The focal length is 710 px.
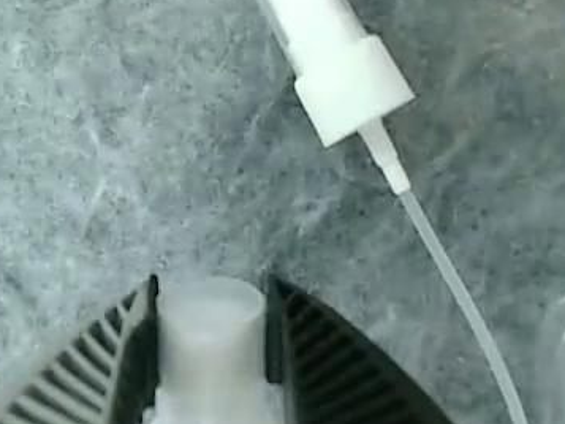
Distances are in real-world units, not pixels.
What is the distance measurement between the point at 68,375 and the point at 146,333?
0.018m

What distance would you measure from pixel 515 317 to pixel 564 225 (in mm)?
25

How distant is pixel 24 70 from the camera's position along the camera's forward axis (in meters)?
0.171

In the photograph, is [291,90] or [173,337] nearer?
[173,337]

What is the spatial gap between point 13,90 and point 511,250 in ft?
0.414

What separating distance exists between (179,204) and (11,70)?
0.171 feet

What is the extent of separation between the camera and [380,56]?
155mm

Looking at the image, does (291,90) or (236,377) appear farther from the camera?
(291,90)

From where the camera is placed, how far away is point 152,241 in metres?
0.172

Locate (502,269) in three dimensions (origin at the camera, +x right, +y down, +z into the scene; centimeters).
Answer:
(5.3, 1.4, 17.3)

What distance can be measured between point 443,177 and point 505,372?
4.9 centimetres

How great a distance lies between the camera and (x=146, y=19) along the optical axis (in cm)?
17.2

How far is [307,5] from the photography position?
0.521ft

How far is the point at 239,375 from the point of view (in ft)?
0.412

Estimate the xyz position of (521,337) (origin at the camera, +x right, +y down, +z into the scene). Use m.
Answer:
(0.057, 0.030, 0.173)

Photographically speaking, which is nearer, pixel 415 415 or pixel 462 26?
pixel 415 415

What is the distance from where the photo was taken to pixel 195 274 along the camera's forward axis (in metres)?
0.172

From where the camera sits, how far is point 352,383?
0.349 feet

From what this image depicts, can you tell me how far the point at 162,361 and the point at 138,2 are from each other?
0.299ft

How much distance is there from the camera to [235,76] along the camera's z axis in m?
0.172

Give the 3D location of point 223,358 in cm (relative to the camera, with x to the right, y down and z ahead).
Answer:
(-1.0, 2.5, 12.3)
